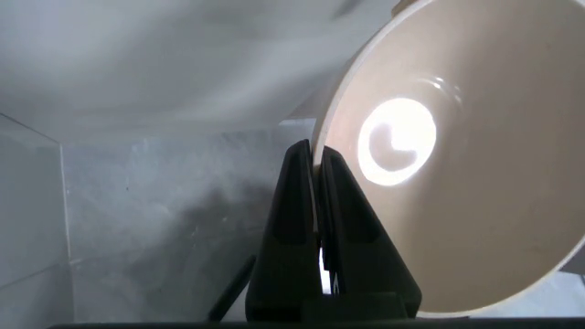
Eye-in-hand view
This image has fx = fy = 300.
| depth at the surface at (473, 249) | 154 mm |
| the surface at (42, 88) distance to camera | 298 mm |
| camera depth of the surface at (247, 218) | 693 mm |
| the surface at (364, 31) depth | 276 mm |
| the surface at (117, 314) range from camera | 567 mm |
